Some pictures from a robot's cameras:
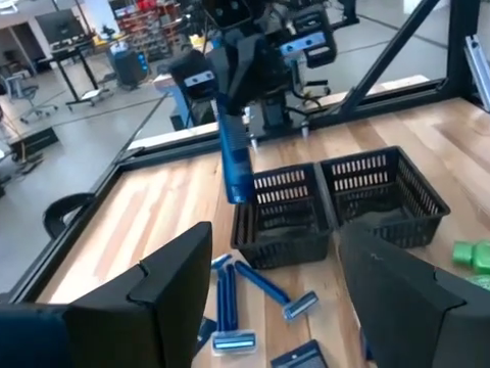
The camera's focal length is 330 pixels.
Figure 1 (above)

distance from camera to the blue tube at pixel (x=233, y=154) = 11.8 in
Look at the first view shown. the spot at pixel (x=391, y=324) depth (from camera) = 3.0 in
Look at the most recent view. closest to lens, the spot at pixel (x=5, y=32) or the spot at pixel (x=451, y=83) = the spot at pixel (x=451, y=83)
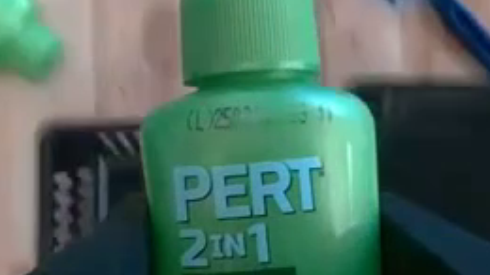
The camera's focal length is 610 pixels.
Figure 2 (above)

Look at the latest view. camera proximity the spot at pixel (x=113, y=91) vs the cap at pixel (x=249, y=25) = the cap at pixel (x=249, y=25)
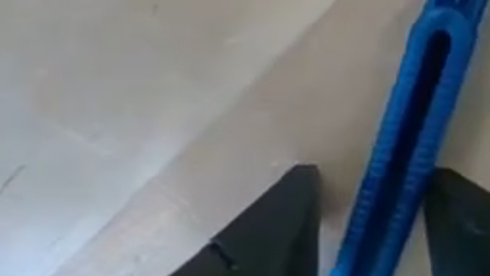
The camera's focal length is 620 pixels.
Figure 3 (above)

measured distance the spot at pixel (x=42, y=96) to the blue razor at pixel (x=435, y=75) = 2.3 in
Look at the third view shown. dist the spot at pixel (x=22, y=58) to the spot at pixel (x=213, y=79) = 1.1 in
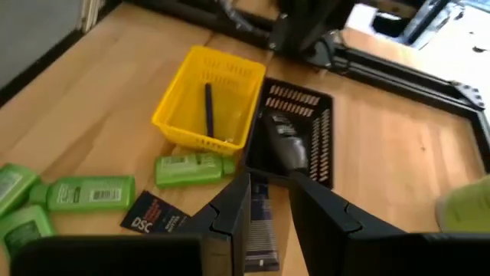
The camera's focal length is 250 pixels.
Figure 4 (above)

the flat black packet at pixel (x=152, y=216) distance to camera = 10.7 in
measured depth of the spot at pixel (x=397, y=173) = 15.0 in
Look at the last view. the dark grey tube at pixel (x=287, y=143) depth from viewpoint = 12.6 in
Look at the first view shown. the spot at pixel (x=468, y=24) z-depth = 22.5 in
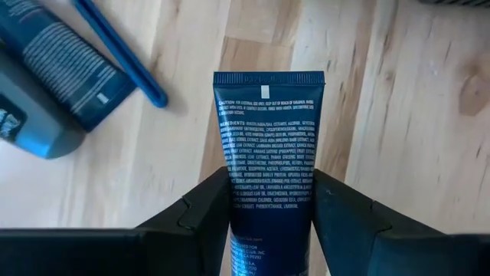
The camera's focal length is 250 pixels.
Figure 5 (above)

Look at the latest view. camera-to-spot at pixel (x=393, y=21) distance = 5.8 in
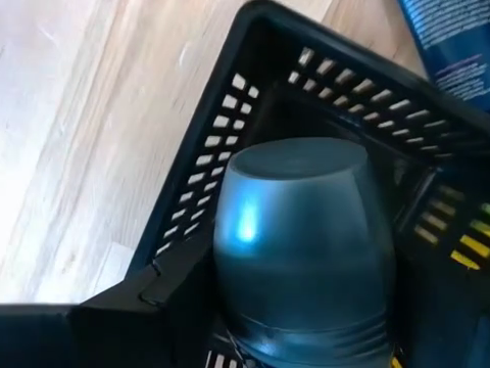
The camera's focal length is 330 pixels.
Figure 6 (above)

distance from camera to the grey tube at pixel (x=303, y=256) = 2.5 in
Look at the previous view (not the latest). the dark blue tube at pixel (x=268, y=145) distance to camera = 3.6 in
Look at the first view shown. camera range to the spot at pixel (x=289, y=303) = 13.1 in
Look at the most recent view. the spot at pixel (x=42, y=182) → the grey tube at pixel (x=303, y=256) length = 5.5 in
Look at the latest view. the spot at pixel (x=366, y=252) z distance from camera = 2.6 in
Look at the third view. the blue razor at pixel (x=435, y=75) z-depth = 3.5 in
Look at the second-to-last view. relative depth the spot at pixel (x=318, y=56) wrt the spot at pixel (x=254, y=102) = 2.2 in
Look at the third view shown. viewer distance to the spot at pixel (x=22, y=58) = 3.8 in
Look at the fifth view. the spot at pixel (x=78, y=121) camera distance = 6.1 in
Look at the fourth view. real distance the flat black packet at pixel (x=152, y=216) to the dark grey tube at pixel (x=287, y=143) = 7.1 in
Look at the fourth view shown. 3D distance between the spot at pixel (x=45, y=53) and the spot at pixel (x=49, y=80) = 2.3 in
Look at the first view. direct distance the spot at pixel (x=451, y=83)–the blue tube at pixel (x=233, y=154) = 21.6 in
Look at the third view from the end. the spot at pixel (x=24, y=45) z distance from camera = 14.9 in
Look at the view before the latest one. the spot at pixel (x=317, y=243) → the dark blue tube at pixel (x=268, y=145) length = 3.7 in
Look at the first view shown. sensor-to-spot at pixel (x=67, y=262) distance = 19.9 in
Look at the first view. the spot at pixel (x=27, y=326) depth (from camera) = 1.4 in
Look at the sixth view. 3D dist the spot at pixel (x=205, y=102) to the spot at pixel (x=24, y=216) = 4.8 in
